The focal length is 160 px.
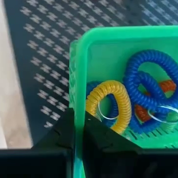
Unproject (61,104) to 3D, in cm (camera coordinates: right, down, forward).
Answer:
(-2.8, 1.5, 15.8)

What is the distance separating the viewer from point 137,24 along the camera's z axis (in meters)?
0.18

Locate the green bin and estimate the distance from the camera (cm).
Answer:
[141,84], 17.0 cm

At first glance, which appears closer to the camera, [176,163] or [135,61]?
[176,163]

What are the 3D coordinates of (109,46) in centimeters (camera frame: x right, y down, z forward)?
(1.8, -3.8, 14.8)

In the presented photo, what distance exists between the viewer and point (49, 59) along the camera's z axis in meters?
0.15

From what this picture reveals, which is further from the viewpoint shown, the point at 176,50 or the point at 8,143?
the point at 8,143

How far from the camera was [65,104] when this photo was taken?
159 mm

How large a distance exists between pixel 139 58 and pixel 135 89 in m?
0.03

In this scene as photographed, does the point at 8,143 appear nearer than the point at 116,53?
No

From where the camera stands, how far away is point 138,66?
6.03 inches

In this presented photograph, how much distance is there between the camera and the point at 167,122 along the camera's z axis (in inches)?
7.08

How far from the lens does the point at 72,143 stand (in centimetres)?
6.3

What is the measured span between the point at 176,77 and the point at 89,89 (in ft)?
0.27

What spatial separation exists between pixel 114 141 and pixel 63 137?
20mm

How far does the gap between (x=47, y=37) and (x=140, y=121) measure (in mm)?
126

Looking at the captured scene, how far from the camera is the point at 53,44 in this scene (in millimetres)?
154

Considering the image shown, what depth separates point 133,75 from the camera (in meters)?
0.15
